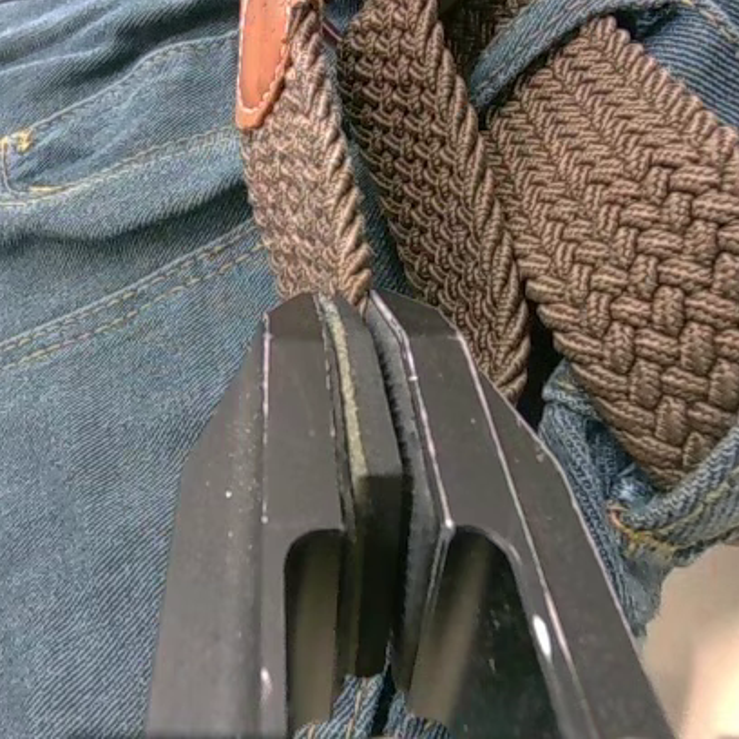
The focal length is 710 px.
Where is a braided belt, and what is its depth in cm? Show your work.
Position in the image: (600, 203)
Edges: (292, 13), (738, 414)
Span in the image = √((738 - 292)² + (414 - 13)²) = 600 px
Real span ≈ 8.7 cm
Distance = focal length · real span / span in the image = 710 · 8.7 / 600 = 10.3 cm
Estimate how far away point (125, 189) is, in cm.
20.5
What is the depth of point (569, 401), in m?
0.096
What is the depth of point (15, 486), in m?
0.189
